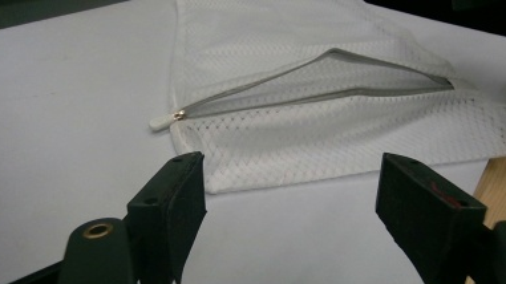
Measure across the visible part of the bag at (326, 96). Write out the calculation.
Physical size ≈ 29.5 cm
Edge pixels: (170, 96), (482, 96)
Size in pixels = 482 − 170 = 312 px
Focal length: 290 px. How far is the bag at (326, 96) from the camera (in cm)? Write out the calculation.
Depth = focal length × physical size / size in pixels = 290 × 29.5 / 312 = 27.4 cm
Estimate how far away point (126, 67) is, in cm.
29.6
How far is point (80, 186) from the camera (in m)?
0.187
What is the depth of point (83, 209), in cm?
17.4
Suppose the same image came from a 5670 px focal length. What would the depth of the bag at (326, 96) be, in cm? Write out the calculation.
Depth = focal length × physical size / size in pixels = 5670 × 29.5 / 312 = 536.1 cm
